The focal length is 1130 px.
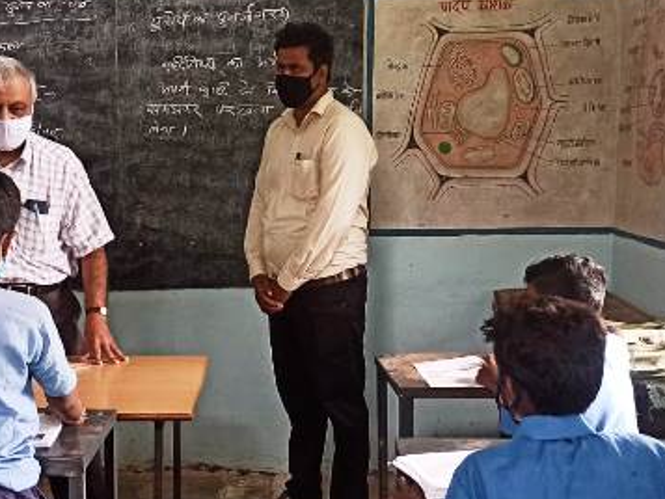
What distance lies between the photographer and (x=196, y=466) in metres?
4.64

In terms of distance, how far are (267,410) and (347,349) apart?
3.35ft

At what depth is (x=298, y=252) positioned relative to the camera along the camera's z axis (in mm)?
3605

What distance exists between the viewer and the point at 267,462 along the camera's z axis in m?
4.66

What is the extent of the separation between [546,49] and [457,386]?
1919mm

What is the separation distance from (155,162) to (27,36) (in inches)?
28.3

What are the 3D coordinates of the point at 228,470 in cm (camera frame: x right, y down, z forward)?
(-43, 91, 463)

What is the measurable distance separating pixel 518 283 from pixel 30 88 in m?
2.21

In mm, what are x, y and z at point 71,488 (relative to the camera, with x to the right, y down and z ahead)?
(-539, 497, 2284)

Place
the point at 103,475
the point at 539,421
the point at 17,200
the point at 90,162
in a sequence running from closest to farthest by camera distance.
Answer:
the point at 539,421, the point at 17,200, the point at 103,475, the point at 90,162

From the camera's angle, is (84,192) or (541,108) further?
(541,108)

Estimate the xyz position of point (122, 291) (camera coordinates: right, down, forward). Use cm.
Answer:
(-85, 17, 449)

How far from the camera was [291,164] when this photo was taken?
12.3 feet

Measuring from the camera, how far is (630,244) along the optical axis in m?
4.34

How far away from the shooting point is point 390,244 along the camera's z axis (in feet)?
15.0

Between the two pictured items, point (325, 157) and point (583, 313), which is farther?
point (325, 157)

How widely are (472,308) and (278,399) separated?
87cm

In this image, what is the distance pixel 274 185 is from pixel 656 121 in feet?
4.44

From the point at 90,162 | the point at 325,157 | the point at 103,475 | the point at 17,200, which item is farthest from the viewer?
the point at 90,162

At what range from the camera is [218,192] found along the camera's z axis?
4.48m

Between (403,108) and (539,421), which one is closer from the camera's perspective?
(539,421)

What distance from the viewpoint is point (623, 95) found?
445cm

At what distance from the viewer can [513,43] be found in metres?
4.45
